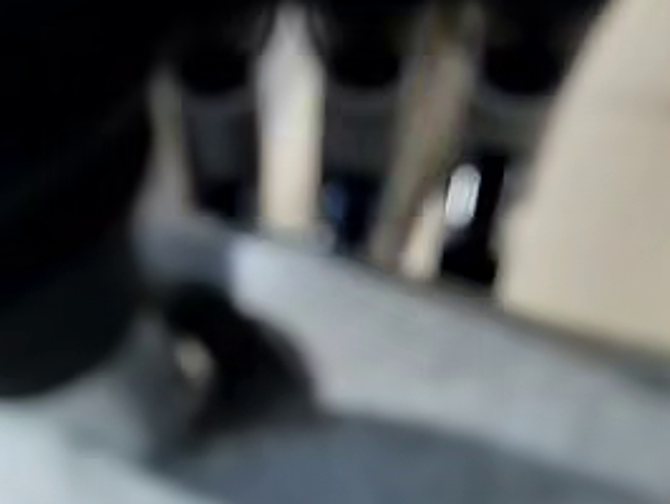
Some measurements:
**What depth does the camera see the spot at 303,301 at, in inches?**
4.5in.

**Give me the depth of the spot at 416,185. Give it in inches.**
4.9in.

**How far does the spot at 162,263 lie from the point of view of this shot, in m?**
0.118m.

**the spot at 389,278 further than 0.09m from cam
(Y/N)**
Y.

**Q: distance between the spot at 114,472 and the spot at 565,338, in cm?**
6.6cm.

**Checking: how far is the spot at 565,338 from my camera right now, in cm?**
11.2cm.

